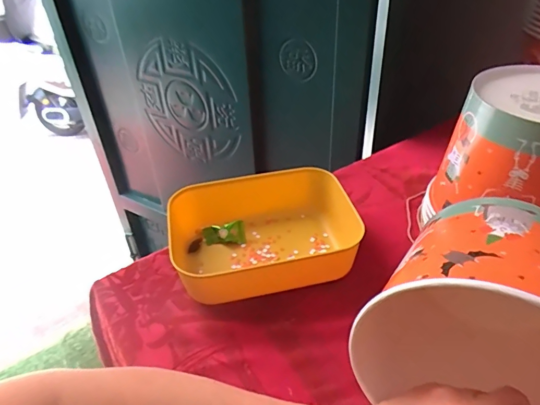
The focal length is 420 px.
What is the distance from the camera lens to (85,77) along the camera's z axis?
1142 mm

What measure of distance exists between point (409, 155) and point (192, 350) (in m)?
0.42

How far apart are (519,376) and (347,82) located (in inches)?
17.92

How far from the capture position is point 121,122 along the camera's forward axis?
113.3cm

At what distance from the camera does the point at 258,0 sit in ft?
2.15

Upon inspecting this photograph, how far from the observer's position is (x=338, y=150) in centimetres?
69.5

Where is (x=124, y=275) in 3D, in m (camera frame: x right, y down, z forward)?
(-0.160, 0.081, 0.462)

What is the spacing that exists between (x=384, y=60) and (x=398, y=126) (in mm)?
119

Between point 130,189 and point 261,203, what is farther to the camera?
point 130,189

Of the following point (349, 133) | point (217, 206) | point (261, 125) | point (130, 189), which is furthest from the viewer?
point (130, 189)

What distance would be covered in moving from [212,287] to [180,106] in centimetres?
58.0

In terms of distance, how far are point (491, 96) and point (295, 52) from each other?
35.2cm

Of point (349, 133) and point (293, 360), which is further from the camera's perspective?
point (349, 133)

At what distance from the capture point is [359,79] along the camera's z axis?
2.022 ft

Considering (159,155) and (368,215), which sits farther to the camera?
(159,155)

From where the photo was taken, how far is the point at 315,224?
50.9 centimetres

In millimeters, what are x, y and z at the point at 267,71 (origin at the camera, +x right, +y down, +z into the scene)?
(-4, -222, 713)

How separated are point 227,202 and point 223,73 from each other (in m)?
0.34

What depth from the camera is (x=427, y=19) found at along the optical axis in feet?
2.00

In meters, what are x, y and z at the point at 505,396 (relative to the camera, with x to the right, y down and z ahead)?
(0.152, 0.125, 0.270)

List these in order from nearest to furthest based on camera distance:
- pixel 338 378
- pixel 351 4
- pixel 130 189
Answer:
pixel 338 378, pixel 351 4, pixel 130 189

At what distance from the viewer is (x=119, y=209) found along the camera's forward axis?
1.27 meters

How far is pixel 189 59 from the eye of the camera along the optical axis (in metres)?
0.80
